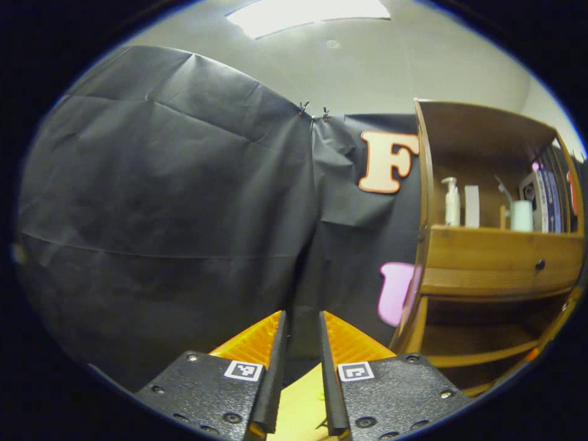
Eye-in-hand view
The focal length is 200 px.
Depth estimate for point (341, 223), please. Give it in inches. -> Around 29.3 inches
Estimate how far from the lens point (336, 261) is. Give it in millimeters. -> Around 751 millimeters
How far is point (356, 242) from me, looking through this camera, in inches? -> Around 29.1 inches
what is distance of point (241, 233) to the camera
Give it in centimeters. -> Around 50.6 centimeters
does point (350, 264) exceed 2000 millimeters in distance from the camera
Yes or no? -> No
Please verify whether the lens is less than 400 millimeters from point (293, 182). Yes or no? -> No
